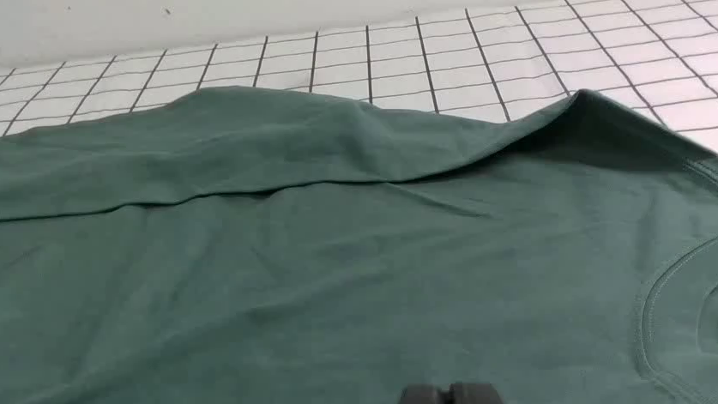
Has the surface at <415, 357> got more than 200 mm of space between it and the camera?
Yes
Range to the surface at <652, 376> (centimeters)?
Estimated at 31.1 cm.
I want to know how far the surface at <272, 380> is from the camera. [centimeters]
I'd estimate 34.6 cm.
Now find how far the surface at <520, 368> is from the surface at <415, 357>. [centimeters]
Somewhere around 4.7 cm.
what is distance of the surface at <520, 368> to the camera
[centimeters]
It's roughly 32.8 cm from the lens.
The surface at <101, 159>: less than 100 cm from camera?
Yes
